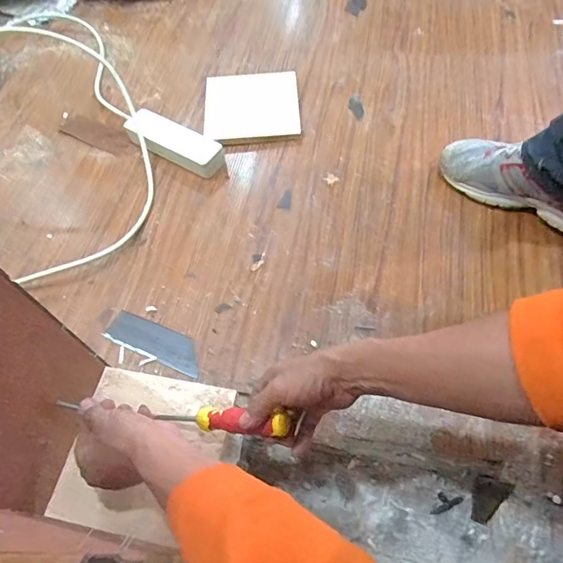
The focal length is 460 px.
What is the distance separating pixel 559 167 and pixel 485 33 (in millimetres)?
515

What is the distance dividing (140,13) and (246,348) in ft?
3.00

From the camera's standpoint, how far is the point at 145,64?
101.4 centimetres

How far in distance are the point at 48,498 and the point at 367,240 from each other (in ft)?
1.81

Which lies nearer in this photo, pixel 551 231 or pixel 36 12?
pixel 551 231

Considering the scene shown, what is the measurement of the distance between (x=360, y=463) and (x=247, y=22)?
961mm

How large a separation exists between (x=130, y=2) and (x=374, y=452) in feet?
3.79

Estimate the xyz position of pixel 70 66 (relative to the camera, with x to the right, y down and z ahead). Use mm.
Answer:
(-463, -473, 1017)

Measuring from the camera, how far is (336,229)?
29.64 inches

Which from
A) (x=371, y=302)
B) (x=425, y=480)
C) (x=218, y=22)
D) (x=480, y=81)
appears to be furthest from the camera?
(x=218, y=22)

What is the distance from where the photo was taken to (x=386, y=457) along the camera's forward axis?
1.950 feet

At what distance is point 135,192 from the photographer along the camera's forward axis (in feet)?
2.70

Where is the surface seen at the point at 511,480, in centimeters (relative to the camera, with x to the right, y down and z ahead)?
(27.4, 23.7, 55.1)

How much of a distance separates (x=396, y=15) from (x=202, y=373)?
0.90 meters

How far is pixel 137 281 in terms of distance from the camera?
0.73m

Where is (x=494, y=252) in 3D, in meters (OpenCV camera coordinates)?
(0.325, -0.045, 0.708)

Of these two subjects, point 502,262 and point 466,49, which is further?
point 466,49

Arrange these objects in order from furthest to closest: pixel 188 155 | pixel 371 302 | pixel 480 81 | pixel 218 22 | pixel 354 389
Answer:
pixel 218 22, pixel 480 81, pixel 188 155, pixel 371 302, pixel 354 389

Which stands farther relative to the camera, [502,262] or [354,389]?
[502,262]

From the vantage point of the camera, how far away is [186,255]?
747 millimetres

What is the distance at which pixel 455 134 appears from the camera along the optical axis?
2.708 feet

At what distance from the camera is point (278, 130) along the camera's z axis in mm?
878

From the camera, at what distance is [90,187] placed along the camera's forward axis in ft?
2.77
